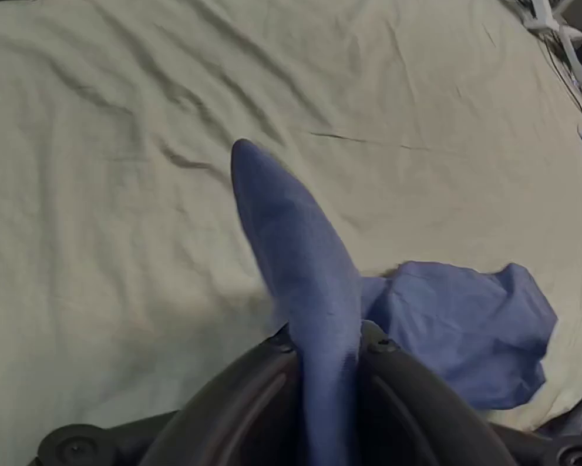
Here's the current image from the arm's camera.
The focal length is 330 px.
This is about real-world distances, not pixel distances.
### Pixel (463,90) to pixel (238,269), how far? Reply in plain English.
The distance separating pixel (463,90) and pixel (238,269) is roughly 418 mm.

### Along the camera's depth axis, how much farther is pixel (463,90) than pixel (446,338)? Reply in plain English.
From the viewpoint, pixel (463,90) is farther than pixel (446,338) by approximately 179 mm.

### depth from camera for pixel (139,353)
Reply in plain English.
The estimated depth of pixel (139,353) from the camera is 238 mm.

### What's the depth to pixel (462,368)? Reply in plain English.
In camera coordinates, pixel (462,368) has a depth of 246 mm.

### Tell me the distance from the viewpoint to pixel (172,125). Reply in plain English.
The z-distance from the camera to pixel (172,125) is 306 mm.

